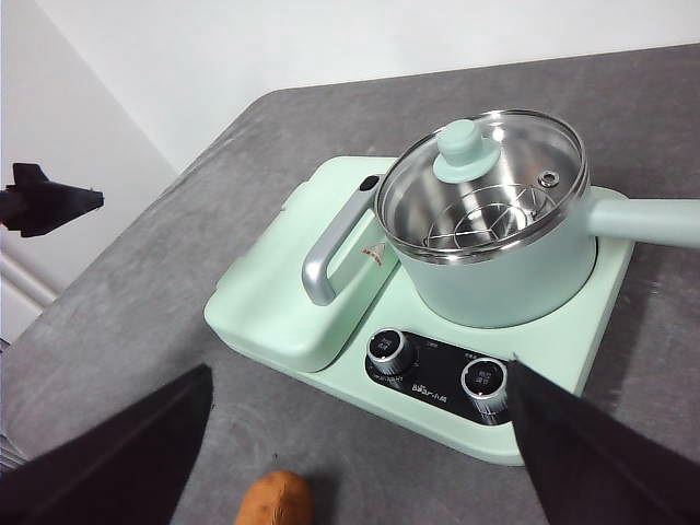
Tell me the distance between the lid at (482, 186) and the orange-brown potato at (278, 500). Give it in cm. Round it. Answer in JSON.
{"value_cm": 28}

Need the lid at (482, 186)'s length. Give it in cm. Round it. Answer in JSON.
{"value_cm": 15}

